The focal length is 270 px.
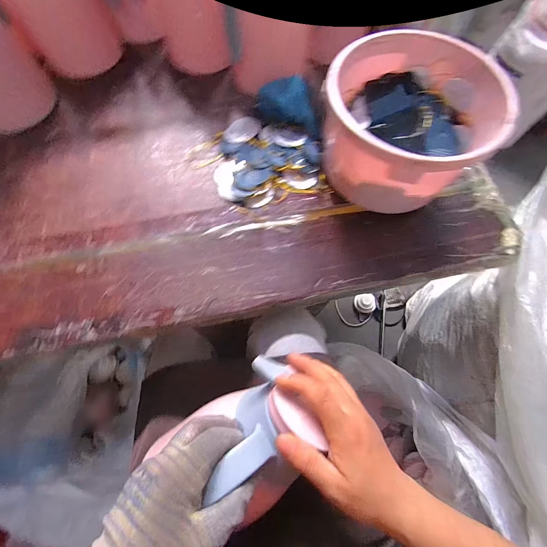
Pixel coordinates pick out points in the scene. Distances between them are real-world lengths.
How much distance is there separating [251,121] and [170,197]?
19.7cm

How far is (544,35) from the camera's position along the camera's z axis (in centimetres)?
107.7

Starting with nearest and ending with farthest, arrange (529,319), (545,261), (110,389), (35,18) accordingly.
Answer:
(529,319)
(545,261)
(35,18)
(110,389)

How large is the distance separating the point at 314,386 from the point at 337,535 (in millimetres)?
232

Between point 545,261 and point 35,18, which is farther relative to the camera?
point 35,18

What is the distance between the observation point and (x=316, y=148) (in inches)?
17.52

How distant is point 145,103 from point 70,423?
0.76m

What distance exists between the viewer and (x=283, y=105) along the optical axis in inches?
17.91

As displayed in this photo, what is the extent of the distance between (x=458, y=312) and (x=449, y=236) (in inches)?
10.75

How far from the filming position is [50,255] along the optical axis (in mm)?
401

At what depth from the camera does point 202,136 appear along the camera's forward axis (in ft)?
1.59

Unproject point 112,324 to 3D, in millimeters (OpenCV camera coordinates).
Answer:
(-216, 68, 369)

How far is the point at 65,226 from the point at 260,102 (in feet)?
1.24

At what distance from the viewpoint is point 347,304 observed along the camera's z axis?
110.1 cm

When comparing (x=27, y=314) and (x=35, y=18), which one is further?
(x=35, y=18)

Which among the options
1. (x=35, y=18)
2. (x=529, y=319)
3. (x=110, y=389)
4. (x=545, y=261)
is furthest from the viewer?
(x=110, y=389)

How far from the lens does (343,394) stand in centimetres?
25.9

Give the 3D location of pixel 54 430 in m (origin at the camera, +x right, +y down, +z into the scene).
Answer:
(-0.524, 0.374, 0.657)

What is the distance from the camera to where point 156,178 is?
44.7 cm

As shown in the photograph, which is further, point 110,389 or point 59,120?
point 110,389

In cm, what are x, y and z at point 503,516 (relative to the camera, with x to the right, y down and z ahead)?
(35.5, 37.4, 42.3)

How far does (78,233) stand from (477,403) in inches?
30.01

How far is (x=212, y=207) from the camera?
43.1 centimetres
